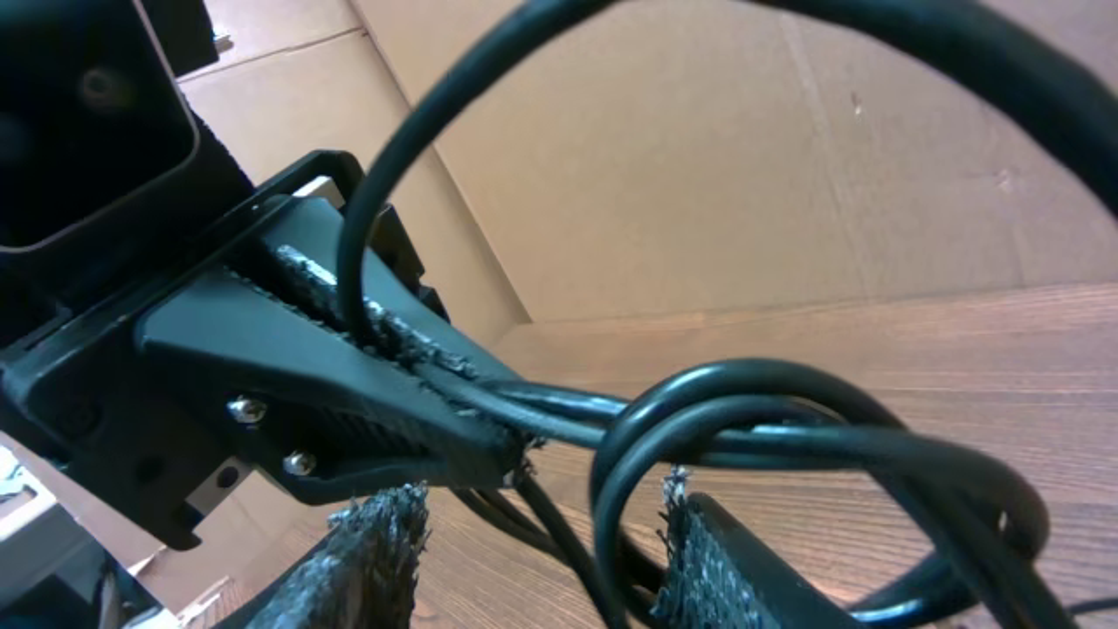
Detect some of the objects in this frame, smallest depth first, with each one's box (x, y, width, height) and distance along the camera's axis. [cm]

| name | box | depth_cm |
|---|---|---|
| brown cardboard panel | [1010, 166, 108, 121] | 51.4 |
| brown cardboard panel | [784, 19, 219, 166] | 55.1 |
| brown cardboard panel | [847, 178, 177, 121] | 60.1 |
| brown cardboard panel | [362, 2, 501, 318] | 75.6 |

